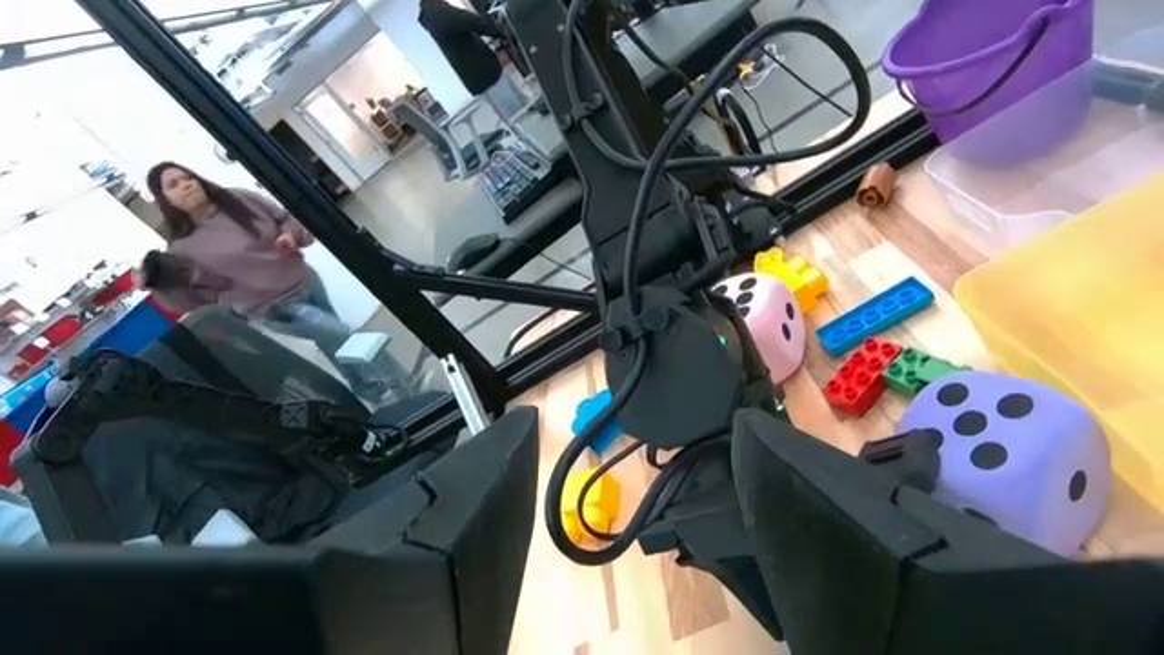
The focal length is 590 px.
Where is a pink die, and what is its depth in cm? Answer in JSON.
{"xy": [757, 292], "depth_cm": 52.9}
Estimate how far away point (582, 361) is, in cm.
77.1
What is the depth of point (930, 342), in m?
0.476
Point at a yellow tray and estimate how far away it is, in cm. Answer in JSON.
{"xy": [1061, 301], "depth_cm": 42.0}
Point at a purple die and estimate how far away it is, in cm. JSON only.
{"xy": [1024, 479], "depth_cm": 29.3}
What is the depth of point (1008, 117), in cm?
50.4
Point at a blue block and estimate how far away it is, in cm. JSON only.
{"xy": [906, 297], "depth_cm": 50.7}
